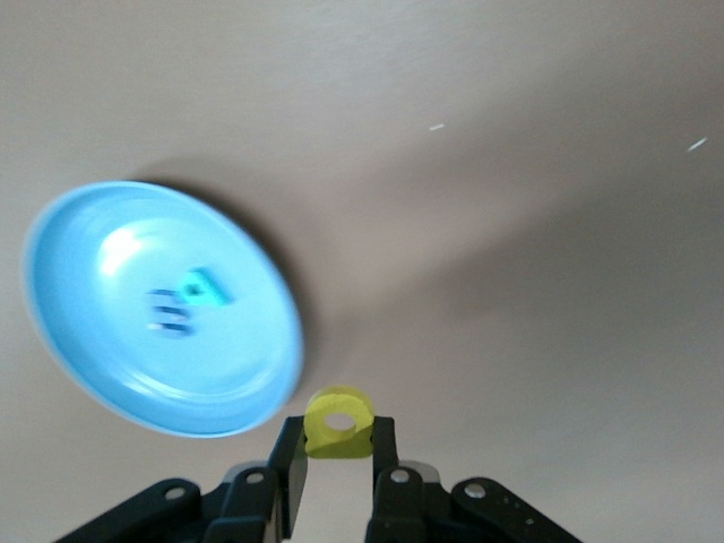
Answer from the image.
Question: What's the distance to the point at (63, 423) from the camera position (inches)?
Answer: Close to 16in.

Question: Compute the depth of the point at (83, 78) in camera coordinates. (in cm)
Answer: Around 26cm.

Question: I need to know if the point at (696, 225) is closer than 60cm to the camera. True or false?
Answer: true

